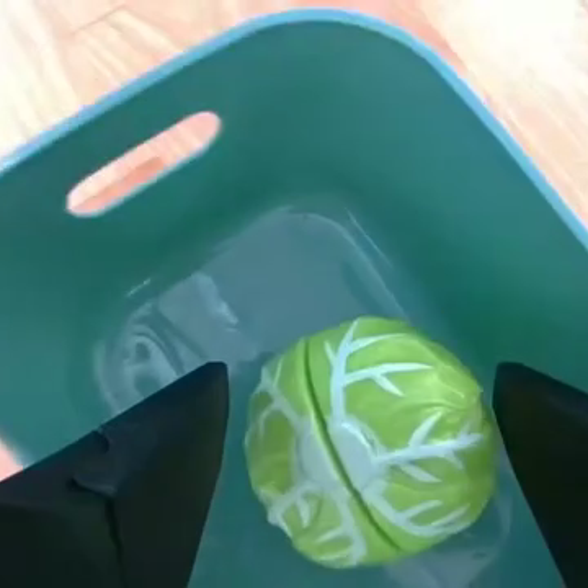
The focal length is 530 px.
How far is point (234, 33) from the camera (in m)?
0.091
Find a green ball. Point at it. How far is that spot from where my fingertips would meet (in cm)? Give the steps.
Where the fingertips would meet: pixel (367, 391), depth ≈ 11.0 cm
Green ball: pixel (374, 441), depth ≈ 9.8 cm
Forward = object depth - fingertip depth = 9.8 - 11.0 = -1.2 cm
Right of the fingertips ≈ 0.0 cm
Down from the fingertips ≈ 0.7 cm
Total distance = √(forward² + right² + down²) = √((-1.2)² + 0.0² + 0.7²) = 1.4 cm
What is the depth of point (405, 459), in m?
0.096
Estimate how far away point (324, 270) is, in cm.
14.3
